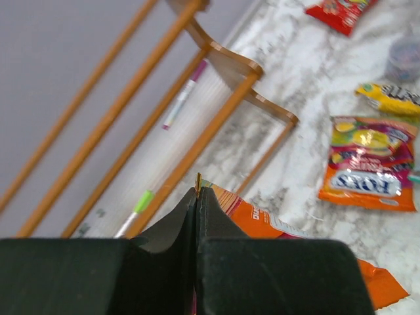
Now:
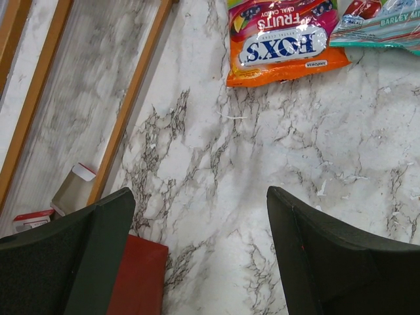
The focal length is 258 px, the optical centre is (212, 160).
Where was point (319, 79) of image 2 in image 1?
[389, 212]
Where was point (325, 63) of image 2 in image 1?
[395, 203]
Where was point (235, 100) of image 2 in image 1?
[321, 206]
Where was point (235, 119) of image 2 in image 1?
[317, 220]
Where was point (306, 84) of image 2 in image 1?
[377, 213]
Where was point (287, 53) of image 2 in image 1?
[368, 189]
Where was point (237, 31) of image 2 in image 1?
[334, 162]
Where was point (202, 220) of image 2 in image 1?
hidden
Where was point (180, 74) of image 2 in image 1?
[284, 175]
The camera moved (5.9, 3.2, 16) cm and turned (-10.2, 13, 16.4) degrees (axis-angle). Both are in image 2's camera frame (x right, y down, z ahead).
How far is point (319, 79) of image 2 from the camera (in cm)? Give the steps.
Same point in image 1: (389, 212)
Lens distortion: small
With the camera's turn undone = (389, 212) rotated by (10.2, -13, -16.4) degrees = (314, 125)
Shift in y = 125 - 79 = 46 px
Pixels from centre = 125 - 160 = -35 px
Depth = (focal length × move down - pixels from centre × move ahead) / shift = (258 × 3.2 - (-35) × 16) / 46 = (825.6 - (-560)) / 46 = 1385.6 / 46 = 30.1 cm
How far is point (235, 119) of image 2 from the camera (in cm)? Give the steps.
Same point in image 1: (317, 220)
Lens distortion: small
With the camera's turn undone = (317, 220) rotated by (10.2, -13, -16.4) degrees = (258, 150)
Shift in y = 150 - 119 = 31 px
Pixels from centre = 150 - 160 = -10 px
Depth = (focal length × move down - pixels from centre × move ahead) / shift = (258 × 3.2 - (-10) × 16) / 31 = (825.6 - (-160)) / 31 = 985.6 / 31 = 31.8 cm
